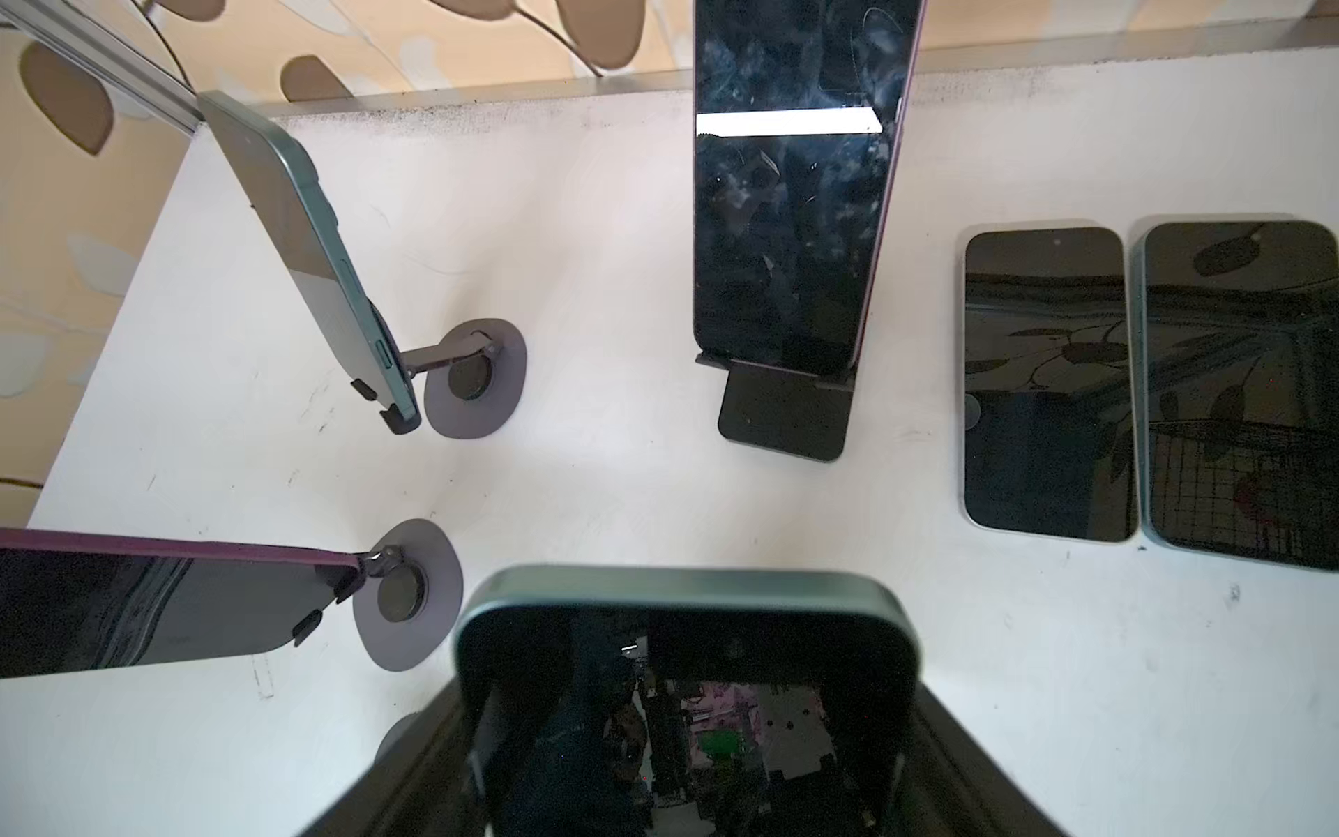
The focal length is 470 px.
If a robot sorting these two by position mixed up its rule and ordered them right-to-left instead of left-to-right, which comes first, the dark phone @ [1048, 480] or the teal-edged phone @ [681, 702]? the dark phone
One person says the teal-edged phone @ [681, 702] is left of the dark phone @ [1048, 480] in the camera view; another says right. Which word did the correct person use: left or right? left
